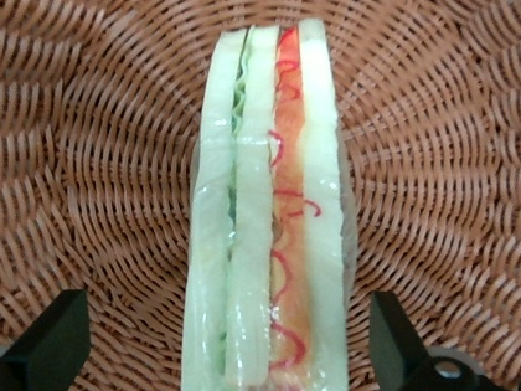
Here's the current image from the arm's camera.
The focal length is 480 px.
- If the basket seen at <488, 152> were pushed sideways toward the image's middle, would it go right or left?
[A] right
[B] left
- [B]
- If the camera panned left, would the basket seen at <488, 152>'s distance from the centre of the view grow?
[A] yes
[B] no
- [A]
